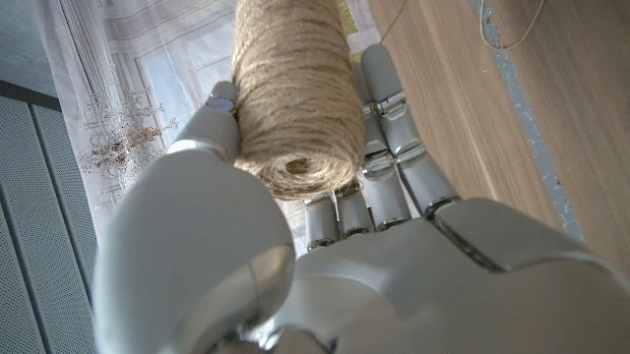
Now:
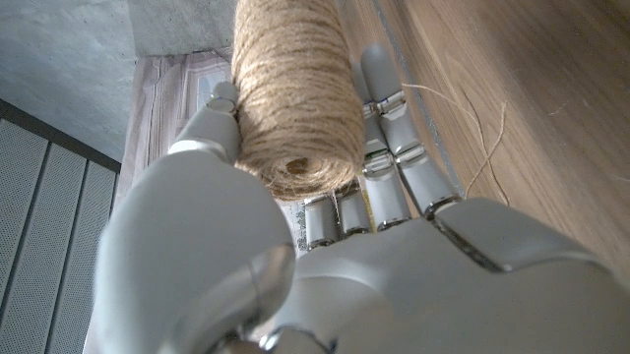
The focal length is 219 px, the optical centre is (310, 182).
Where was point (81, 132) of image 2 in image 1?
[0, 69]
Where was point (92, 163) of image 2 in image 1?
[36, 108]
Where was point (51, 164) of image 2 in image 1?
out of view
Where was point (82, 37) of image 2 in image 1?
out of view
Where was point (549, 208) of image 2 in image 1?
out of view
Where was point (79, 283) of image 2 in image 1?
[87, 228]
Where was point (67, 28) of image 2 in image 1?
out of view
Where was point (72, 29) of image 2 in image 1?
out of view
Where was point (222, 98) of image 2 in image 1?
moved
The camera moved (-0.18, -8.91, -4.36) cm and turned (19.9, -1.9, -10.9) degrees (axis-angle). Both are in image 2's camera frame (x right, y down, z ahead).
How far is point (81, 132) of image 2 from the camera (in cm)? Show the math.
In image 1: (0, 69)
Lens distortion: small, but non-square pixels can throw off triangulation
Depth by eye ≈ 123.6 cm
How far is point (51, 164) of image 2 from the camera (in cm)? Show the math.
In image 1: out of view, so can't triangulate
Depth by eye ≈ 115.0 cm
